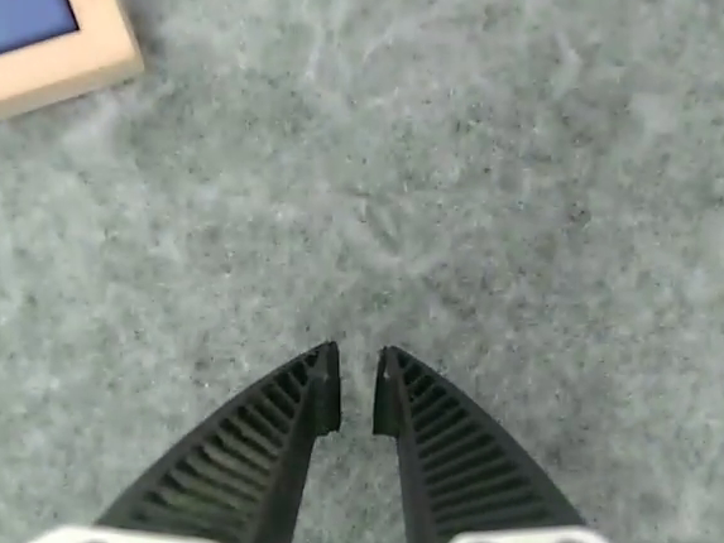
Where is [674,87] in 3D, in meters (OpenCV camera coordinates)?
(0.082, -0.048, 0.150)

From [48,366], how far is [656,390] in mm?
148

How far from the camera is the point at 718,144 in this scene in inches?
5.90

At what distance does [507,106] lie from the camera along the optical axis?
0.15 m

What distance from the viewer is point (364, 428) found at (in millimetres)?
139

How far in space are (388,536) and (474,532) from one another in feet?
0.21

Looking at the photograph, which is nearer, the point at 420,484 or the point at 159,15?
the point at 420,484

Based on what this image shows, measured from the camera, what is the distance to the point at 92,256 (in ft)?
0.45

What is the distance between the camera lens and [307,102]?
14.4 centimetres

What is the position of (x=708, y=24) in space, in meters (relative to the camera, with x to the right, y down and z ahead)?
(0.092, -0.065, 0.151)

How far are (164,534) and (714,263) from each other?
14.2cm

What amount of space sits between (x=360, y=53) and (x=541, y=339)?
3.36 inches

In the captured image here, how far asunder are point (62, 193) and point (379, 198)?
7.6 cm

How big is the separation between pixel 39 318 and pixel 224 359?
1.73 inches

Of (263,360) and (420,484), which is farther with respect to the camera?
(263,360)

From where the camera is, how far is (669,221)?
0.15 metres

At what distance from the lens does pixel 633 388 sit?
14.5 cm

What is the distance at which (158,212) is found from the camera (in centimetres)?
13.9

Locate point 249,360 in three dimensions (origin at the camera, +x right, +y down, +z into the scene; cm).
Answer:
(-2.7, 2.1, 13.8)

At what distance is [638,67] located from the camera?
15.0 centimetres

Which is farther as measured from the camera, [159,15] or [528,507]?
[159,15]
